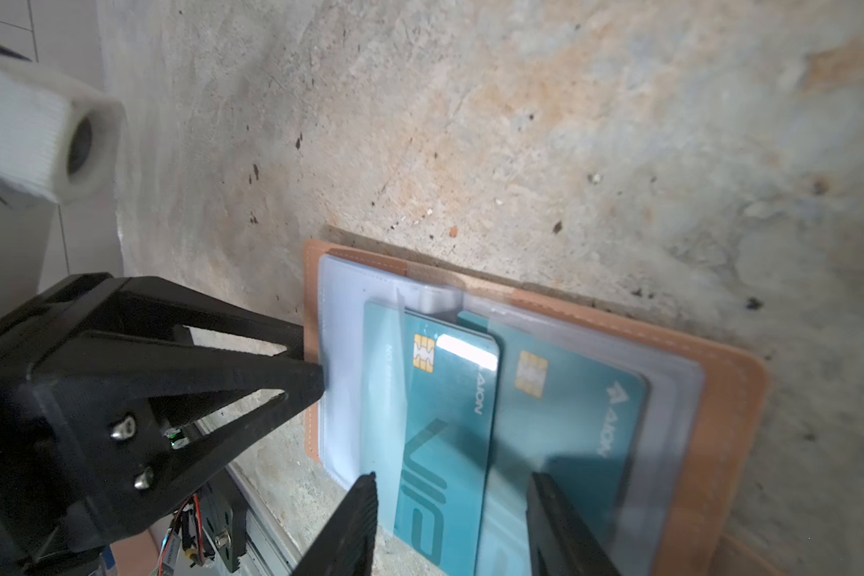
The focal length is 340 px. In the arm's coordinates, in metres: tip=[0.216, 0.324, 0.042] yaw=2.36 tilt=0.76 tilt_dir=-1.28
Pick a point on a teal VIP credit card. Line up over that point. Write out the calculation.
Teal VIP credit card: at (445, 434)
Going straight down, the gripper lands at: (486, 463)
Error right in the picture ≈ -0.017 m
Error up in the picture ≈ 0.004 m
Picture right, in the arm's axes = (cos(yaw), sin(yaw)) = (cos(2.36), sin(2.36)) = (-0.710, 0.704)
Picture up, in the arm's axes = (-sin(yaw), cos(yaw)) = (-0.704, -0.710)
Move = error right · picture right + error up · picture up = -0.017 · (-0.710, 0.704) + 0.004 · (-0.704, -0.710) = (0.009, -0.015) m
Goal = tip + move = (0.216, 0.324) + (0.009, -0.015) = (0.225, 0.309) m
Length of the move = √(0.009² + (-0.015)²) = 0.017 m
Already lined up (within 0.02 m)? 0.017 < 0.02, so yes
